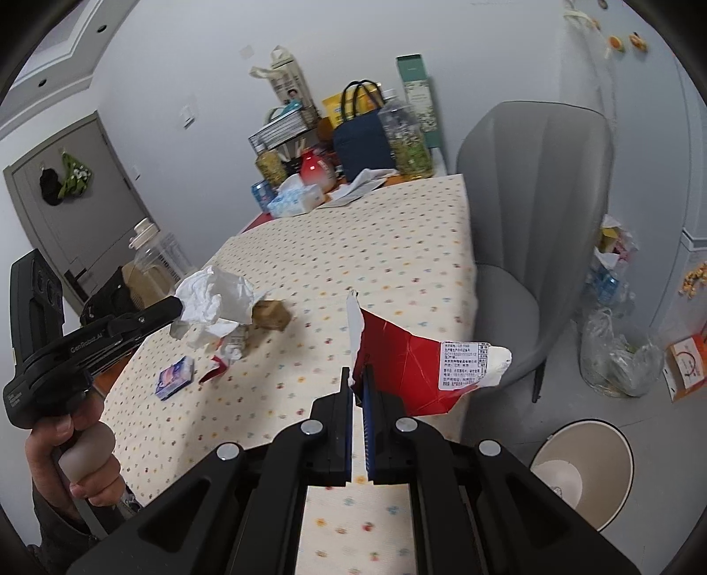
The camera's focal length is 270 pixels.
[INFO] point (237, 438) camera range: 24 centimetres
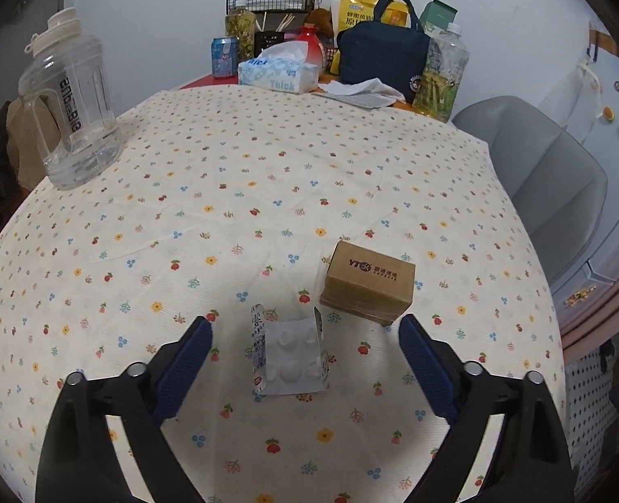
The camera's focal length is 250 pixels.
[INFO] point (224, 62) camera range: 45 centimetres
